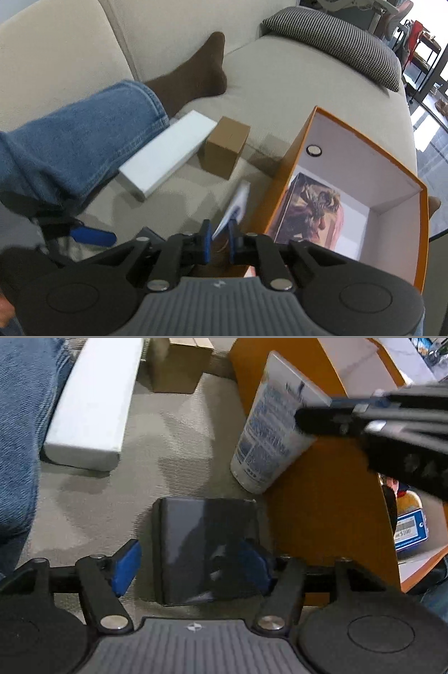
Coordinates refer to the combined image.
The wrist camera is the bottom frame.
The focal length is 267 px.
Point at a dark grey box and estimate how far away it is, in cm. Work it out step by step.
Pixel: (207, 550)
Edge pixels: (210, 498), (213, 601)
Size in pixels = √((213 - 210)² + (601 - 498)²) = 103 px
True size ≈ 7.3 cm
Depth = focal length × true size / size in pixels = 267 × 7.3 / 103 = 18.9 cm
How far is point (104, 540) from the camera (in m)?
0.184
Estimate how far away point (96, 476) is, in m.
0.199
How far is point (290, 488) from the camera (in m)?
0.207
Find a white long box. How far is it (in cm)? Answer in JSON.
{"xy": [96, 399], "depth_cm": 19.3}
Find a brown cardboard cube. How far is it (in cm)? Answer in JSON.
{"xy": [178, 353], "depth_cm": 21.2}
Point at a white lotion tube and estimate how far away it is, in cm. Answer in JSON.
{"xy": [275, 425], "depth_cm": 17.0}
